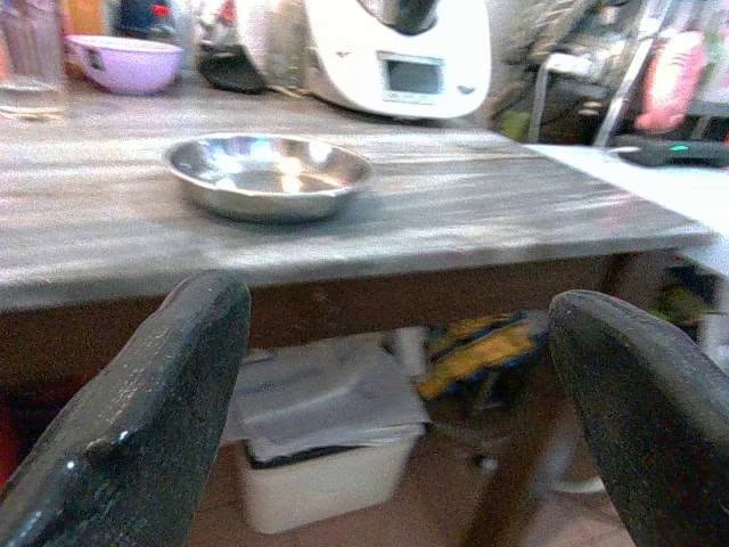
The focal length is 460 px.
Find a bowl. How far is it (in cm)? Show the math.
Position in the image: (248, 177)
Edge pixels: (175, 175), (363, 181)
Span in the image = sqrt((363 - 175)^2 + (181 - 175)^2) = 188 px
Actual span ≈ 13.9 cm
Depth = focal length * actual span / span in the image = 460 * 13.9 / 188 = 34.0 cm
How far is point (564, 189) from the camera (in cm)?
49.3
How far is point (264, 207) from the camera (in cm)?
30.1
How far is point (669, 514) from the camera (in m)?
0.066
